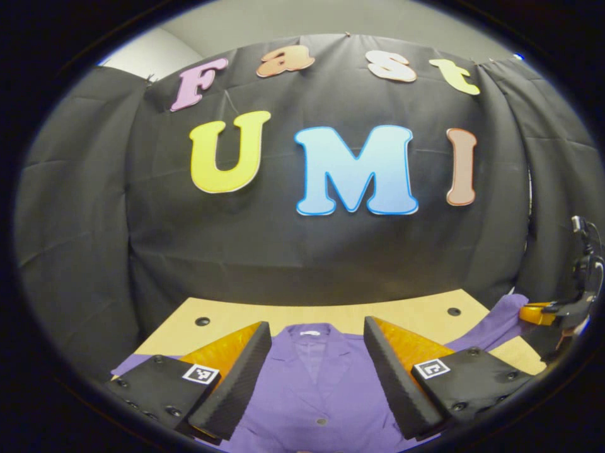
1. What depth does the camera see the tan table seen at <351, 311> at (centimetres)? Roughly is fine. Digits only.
64
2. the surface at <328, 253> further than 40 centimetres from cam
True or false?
true
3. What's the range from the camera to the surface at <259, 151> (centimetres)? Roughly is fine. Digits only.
68
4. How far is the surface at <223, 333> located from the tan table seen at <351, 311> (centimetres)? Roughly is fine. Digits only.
45
